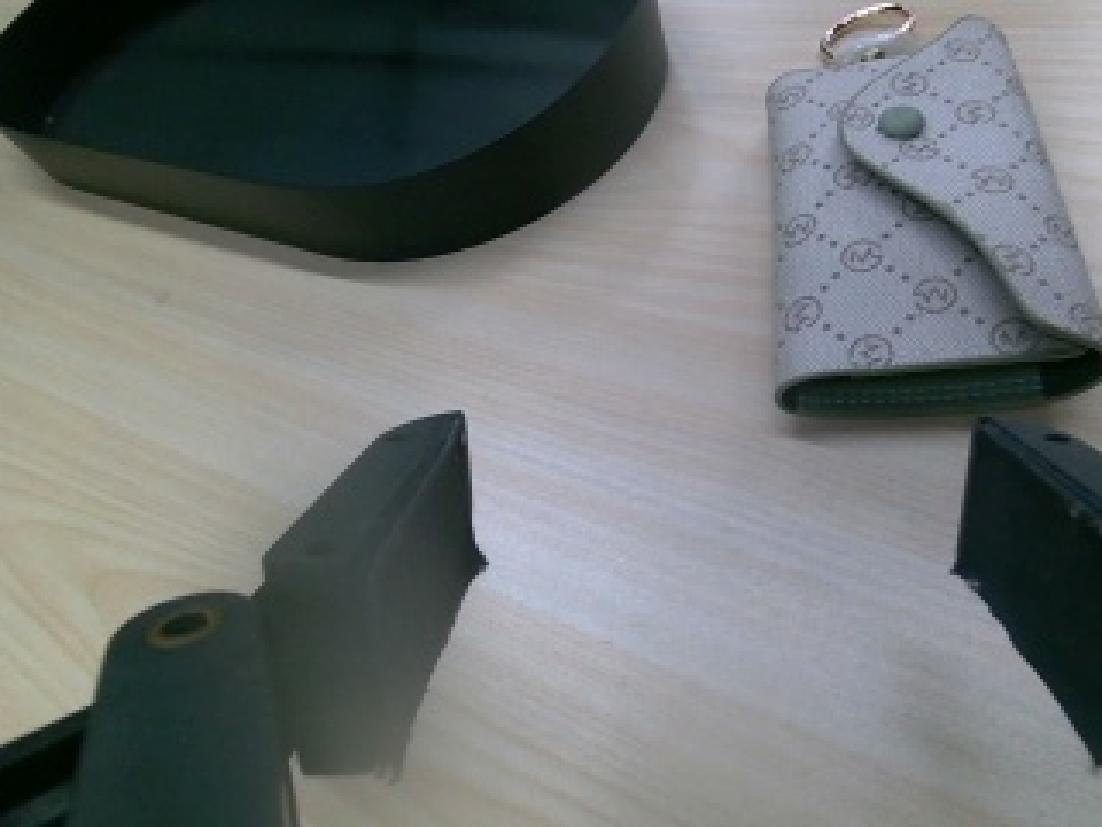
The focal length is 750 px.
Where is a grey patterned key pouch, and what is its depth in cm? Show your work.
Position in the image: (938, 301)
Edges: (779, 279), (1059, 193)
Span in the image = sqrt((1059 - 779)^2 + (279 - 193)^2) = 293 px
Physical span: about 6.1 cm
Distance from the camera = focal length * physical span / span in the image = 750 * 6.1 / 293 = 15.6 cm
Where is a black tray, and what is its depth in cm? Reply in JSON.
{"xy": [349, 129], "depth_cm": 26.7}
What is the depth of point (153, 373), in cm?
22.2
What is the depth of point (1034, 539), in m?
0.082
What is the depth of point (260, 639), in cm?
6.2
